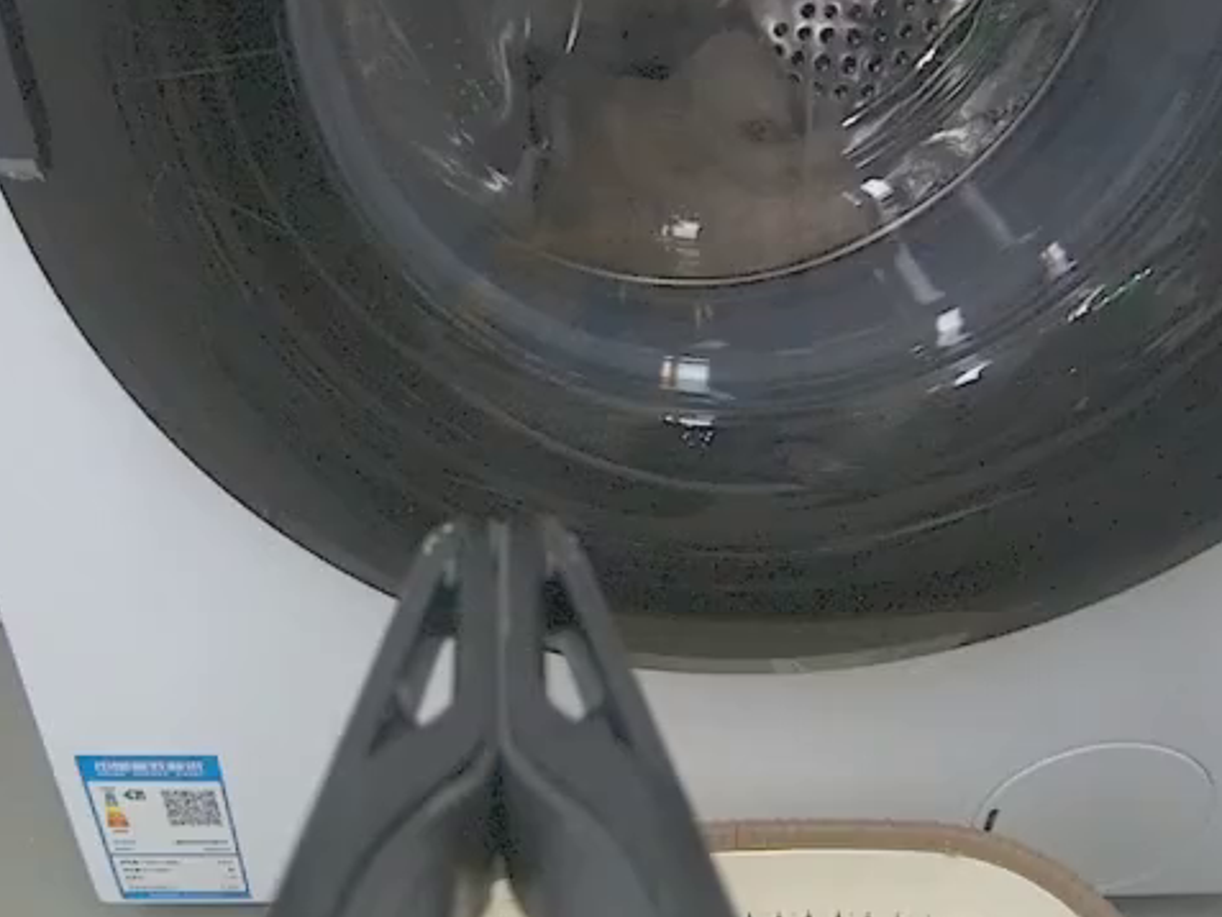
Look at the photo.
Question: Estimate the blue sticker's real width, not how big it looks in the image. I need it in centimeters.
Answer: 6.9

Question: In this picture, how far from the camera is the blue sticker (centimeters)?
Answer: 60.0

